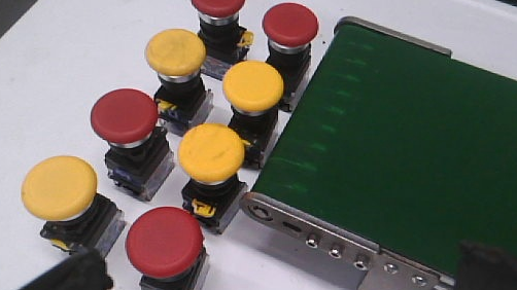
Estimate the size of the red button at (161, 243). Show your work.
True span ≈ 3.7 cm
Endpoints: (137, 268), (191, 215)
Span in pixels = √((191 - 137)² + (268 - 215)²) = 76 px
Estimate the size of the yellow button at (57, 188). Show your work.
True span ≈ 3.7 cm
Endpoints: (22, 188), (96, 188)
Span in pixels = 96 - 22 = 74 px
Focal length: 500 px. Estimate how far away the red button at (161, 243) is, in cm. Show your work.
Distance = focal length · true span / span in pixels = 500 · 3.7 / 76 = 24.3 cm
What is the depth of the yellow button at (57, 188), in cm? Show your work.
Distance = focal length · true span / span in pixels = 500 · 3.7 / 74 = 25.0 cm
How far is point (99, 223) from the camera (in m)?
0.302
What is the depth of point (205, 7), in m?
0.341
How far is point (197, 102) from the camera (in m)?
0.355
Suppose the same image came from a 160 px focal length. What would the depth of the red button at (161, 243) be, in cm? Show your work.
Distance = focal length · true span / span in pixels = 160 · 3.7 / 76 = 7.8 cm
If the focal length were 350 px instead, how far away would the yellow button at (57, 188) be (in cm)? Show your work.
Distance = focal length · true span / span in pixels = 350 · 3.7 / 74 = 17.5 cm
